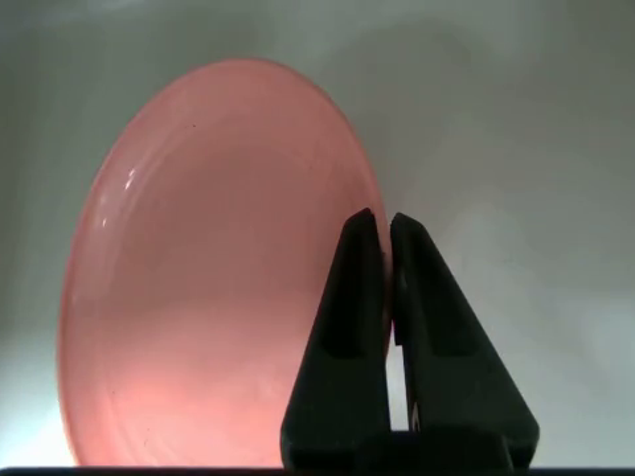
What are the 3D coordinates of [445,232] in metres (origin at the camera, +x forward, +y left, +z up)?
(0.192, -0.058, 0.003)

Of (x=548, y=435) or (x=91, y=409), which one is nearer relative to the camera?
(x=548, y=435)

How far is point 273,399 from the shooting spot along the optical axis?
160mm

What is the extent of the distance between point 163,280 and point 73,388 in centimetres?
6.3

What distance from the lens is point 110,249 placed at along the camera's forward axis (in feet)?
0.690

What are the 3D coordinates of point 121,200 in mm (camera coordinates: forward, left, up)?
(207, 90, 17)

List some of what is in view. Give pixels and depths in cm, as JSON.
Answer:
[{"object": "pink plate", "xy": [197, 265], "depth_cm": 19.0}]

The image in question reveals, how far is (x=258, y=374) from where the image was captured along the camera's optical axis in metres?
0.167

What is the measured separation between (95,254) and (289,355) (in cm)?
11.2

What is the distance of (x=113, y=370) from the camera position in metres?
0.202

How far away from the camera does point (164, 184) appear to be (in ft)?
0.655

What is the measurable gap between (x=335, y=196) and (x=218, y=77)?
0.070m

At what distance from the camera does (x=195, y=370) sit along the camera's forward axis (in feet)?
0.604

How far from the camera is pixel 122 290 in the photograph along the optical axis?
0.208m

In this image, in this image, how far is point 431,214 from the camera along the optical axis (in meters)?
0.199

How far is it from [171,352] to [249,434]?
0.053 meters

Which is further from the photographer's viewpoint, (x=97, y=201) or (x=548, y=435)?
(x=97, y=201)
